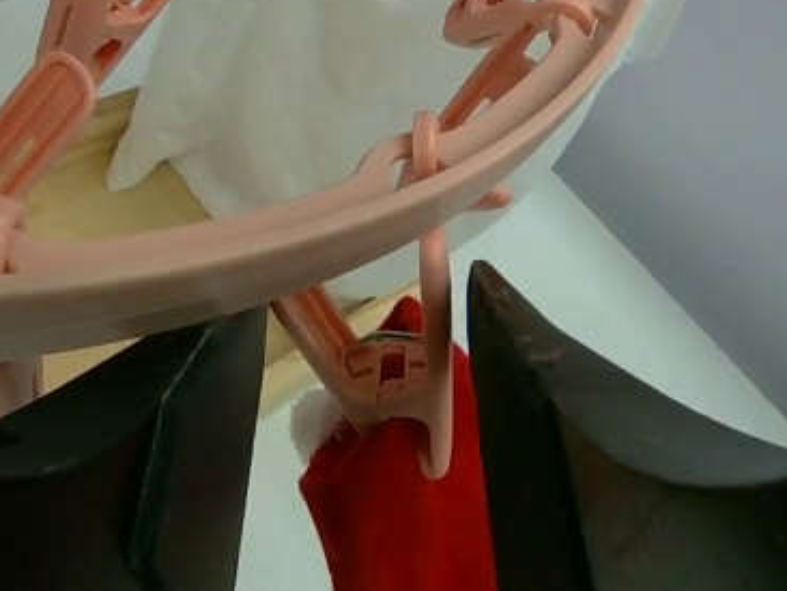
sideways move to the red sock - 8 millimetres right
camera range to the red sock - 134 millimetres
